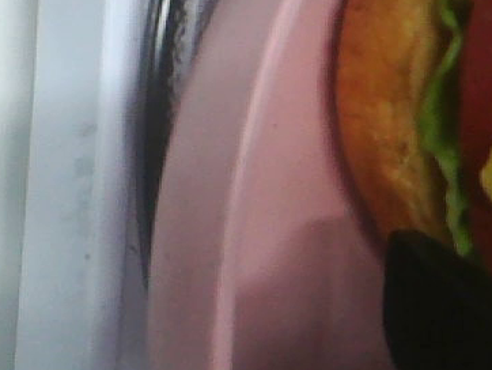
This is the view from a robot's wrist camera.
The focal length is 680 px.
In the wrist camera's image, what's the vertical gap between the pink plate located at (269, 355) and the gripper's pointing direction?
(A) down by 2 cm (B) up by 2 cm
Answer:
(A) down by 2 cm
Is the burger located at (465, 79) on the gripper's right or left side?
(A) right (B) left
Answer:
(A) right
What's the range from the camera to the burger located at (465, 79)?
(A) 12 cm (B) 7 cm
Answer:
(A) 12 cm
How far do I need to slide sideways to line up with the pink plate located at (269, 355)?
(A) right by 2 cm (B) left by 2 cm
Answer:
(A) right by 2 cm
